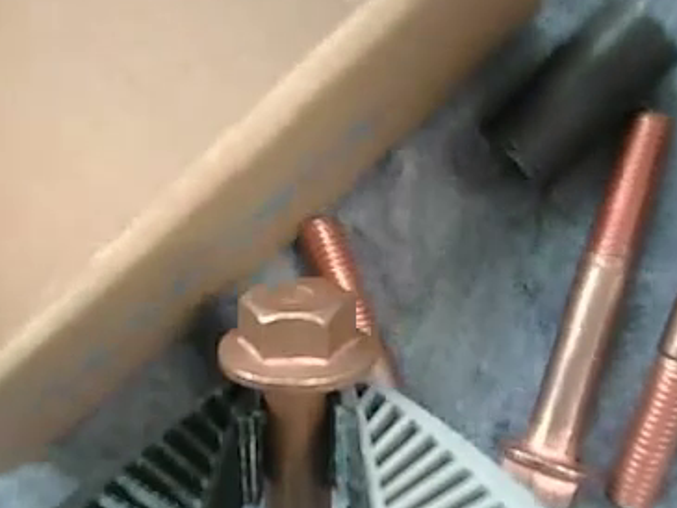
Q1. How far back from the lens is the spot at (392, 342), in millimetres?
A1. Approx. 172 millimetres.

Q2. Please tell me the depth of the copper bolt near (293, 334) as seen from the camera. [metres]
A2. Approx. 0.122 metres.

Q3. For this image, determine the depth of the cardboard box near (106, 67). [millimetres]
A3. Approx. 191 millimetres.

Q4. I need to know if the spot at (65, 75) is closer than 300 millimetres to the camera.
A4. Yep.

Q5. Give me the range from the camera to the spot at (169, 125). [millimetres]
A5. Approx. 186 millimetres.

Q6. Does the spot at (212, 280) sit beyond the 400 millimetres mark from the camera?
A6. Nope.

